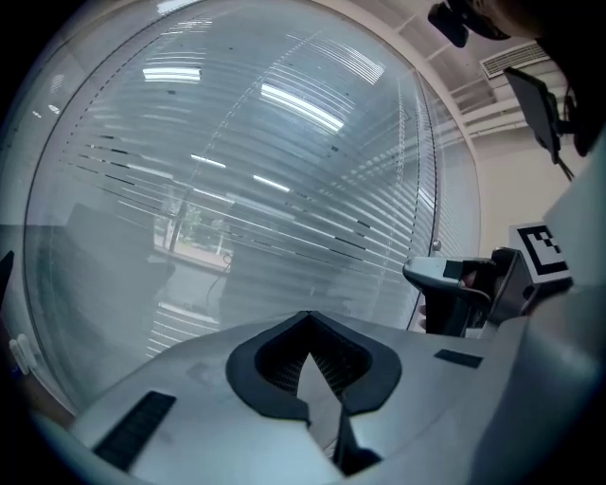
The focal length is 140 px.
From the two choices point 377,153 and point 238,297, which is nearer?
point 238,297

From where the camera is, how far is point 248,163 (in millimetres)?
160

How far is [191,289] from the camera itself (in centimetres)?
14.2

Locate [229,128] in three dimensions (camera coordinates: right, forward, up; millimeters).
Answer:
(-101, 147, 152)

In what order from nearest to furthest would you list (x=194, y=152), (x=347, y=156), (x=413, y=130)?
(x=194, y=152), (x=347, y=156), (x=413, y=130)

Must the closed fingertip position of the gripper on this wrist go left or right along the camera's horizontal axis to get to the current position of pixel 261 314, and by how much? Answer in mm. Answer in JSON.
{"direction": "left", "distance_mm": 65}

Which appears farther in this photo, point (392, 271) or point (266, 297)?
point (392, 271)

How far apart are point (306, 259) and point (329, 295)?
0.227 ft

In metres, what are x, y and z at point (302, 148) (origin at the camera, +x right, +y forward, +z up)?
(-0.004, 0.184, 0.135)

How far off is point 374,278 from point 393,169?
0.228 meters

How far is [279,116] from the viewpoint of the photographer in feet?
0.557

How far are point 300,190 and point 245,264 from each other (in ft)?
0.390

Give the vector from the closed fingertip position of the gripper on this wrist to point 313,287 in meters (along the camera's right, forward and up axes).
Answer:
(0.004, 0.087, -0.011)

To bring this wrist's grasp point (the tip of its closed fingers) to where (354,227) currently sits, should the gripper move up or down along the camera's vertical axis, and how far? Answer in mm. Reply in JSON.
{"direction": "up", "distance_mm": 76}

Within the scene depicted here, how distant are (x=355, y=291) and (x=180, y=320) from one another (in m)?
0.260

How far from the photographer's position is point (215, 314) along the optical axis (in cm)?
15.2

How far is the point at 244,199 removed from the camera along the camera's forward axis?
0.161 m

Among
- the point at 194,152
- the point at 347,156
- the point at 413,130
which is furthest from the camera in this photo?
the point at 413,130

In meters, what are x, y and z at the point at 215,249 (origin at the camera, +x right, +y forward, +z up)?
(-0.106, 0.152, -0.009)

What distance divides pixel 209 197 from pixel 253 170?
0.062 m

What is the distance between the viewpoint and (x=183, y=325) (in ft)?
0.447

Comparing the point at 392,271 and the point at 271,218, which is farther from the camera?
the point at 392,271

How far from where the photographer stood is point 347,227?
0.213 meters

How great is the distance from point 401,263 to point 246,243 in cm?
29.2

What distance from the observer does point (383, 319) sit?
0.256m

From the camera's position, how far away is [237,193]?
0.519 ft

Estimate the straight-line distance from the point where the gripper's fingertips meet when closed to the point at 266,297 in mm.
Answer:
89
